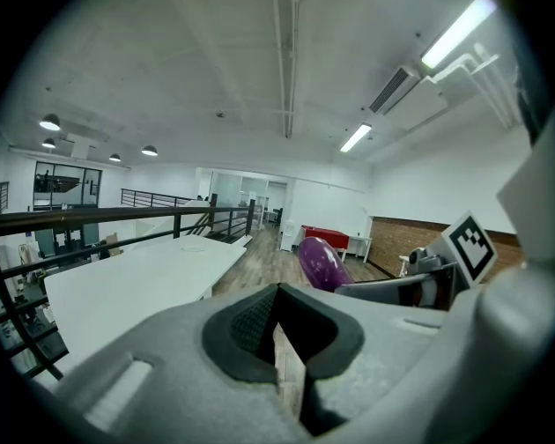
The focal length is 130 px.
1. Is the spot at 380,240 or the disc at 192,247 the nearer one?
disc at 192,247
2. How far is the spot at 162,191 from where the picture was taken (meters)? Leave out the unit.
4.585
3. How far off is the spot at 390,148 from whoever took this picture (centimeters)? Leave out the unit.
277.2
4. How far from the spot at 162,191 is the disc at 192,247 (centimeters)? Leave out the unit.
579.6
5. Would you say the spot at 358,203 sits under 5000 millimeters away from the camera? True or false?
true
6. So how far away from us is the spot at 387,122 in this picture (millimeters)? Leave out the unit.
1957
